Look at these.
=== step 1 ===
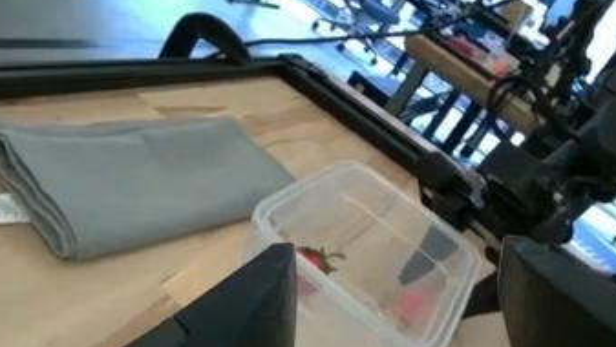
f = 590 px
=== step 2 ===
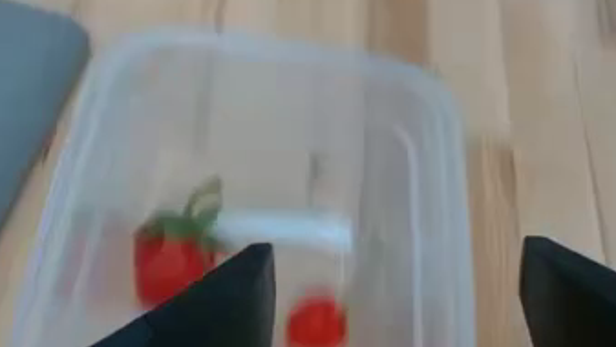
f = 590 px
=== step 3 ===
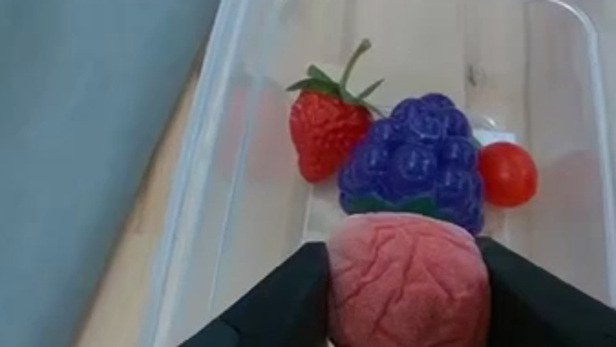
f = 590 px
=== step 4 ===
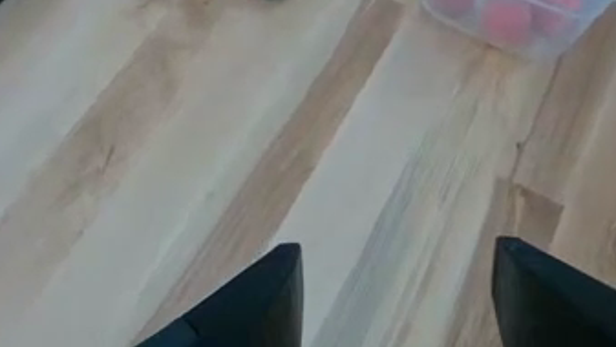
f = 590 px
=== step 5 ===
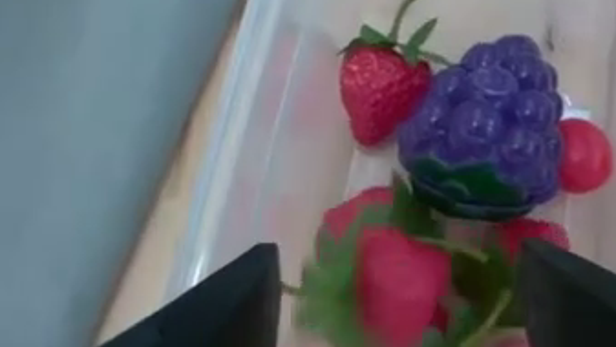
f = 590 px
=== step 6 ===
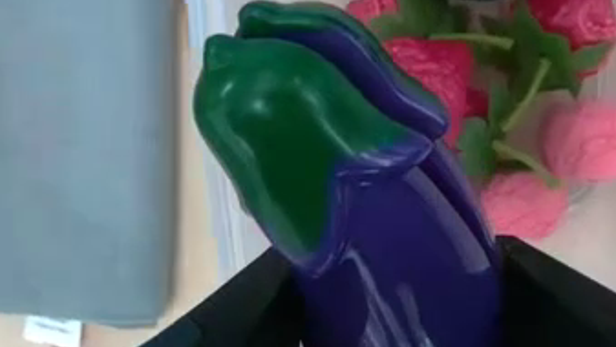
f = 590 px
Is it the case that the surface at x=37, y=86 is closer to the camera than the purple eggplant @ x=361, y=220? no
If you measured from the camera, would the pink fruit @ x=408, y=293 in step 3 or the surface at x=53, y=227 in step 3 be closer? the pink fruit @ x=408, y=293 in step 3
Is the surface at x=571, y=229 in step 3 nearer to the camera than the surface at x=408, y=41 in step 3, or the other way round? the surface at x=571, y=229 in step 3
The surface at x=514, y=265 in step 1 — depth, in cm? 9.7 centimetres
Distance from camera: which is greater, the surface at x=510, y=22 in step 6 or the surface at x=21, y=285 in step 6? the surface at x=21, y=285 in step 6
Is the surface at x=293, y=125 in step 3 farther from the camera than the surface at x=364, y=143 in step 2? no
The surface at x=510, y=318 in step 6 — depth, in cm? 9.2 centimetres
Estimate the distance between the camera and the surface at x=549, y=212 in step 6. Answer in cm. 17.7 centimetres
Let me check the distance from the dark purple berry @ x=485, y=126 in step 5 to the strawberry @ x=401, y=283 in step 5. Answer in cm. 4.8 centimetres
